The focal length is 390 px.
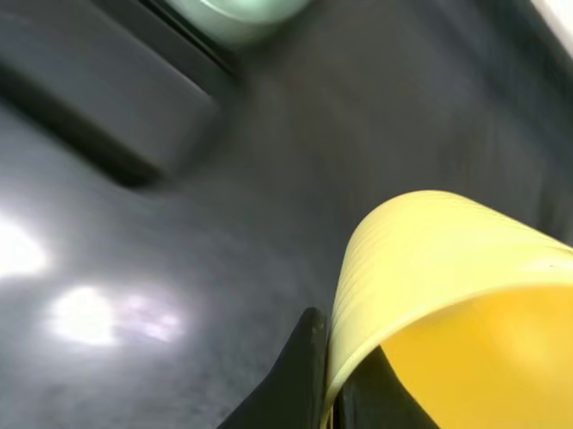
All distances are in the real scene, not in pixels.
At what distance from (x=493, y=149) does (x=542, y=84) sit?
0.08 meters

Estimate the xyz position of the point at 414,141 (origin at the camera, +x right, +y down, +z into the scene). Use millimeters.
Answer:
(111, -63, 326)

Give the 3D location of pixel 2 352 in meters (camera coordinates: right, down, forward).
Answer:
(-0.179, 0.087, 0.255)

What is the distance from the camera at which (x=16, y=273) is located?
253 millimetres

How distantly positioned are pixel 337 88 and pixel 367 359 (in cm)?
26.1

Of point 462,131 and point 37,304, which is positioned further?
point 462,131

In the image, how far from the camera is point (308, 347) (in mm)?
82

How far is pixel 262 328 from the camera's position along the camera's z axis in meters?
0.30

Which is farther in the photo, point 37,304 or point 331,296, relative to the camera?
point 331,296

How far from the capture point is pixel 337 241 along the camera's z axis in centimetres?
31.4

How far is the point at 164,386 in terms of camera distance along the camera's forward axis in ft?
0.93

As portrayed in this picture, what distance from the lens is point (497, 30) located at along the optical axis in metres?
0.32

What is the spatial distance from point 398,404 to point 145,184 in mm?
241

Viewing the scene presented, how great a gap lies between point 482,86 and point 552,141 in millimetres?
100

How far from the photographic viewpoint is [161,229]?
10.84 inches

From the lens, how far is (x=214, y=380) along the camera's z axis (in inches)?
11.58

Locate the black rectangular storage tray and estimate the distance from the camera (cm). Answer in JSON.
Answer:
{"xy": [71, 100], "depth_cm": 25.2}
